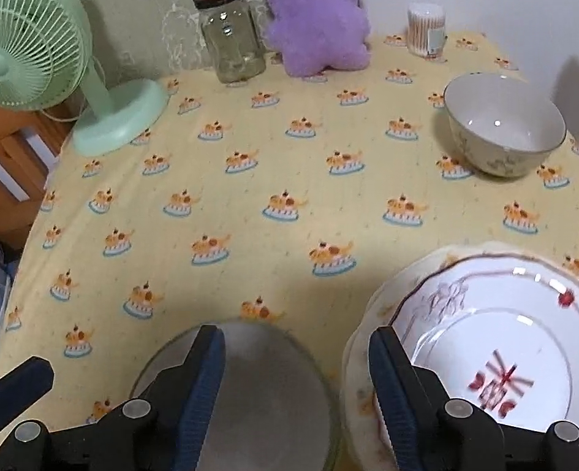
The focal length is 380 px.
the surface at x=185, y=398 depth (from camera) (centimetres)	8.2
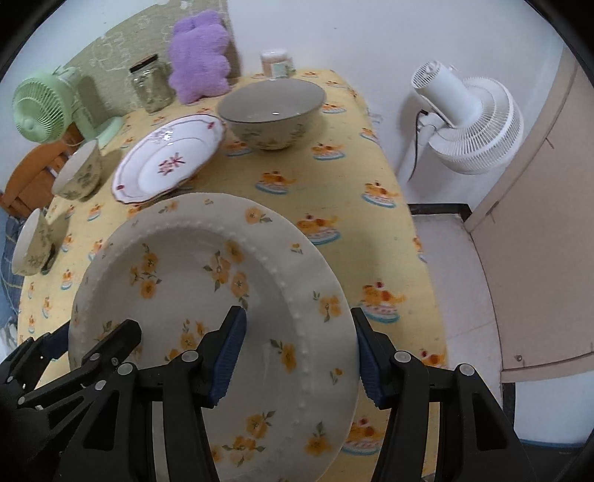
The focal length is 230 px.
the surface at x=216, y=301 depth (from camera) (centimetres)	13.1
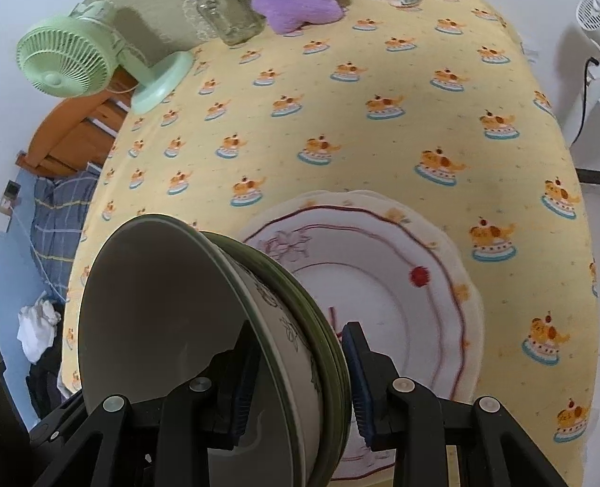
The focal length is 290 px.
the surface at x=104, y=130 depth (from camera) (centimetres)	76.9
